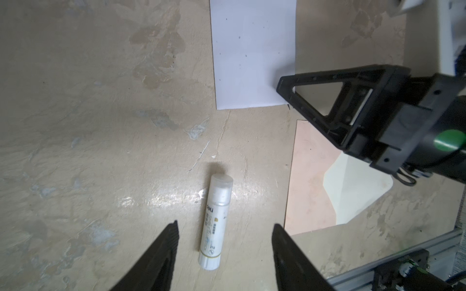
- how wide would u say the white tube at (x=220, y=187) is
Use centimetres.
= 2.5
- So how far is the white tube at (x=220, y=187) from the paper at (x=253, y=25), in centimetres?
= 16.4
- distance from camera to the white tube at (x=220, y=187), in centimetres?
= 17.7
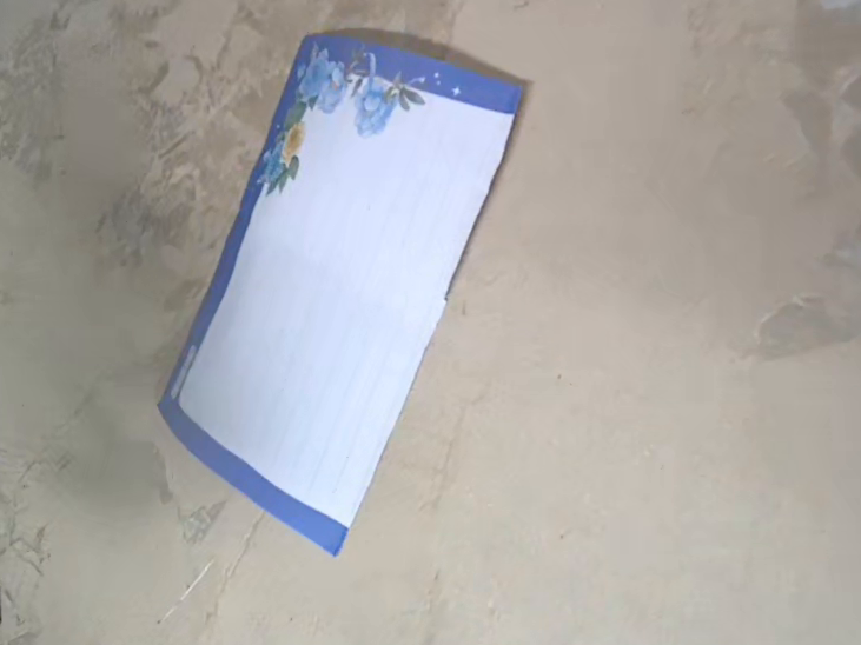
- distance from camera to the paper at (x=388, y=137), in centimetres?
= 30.7
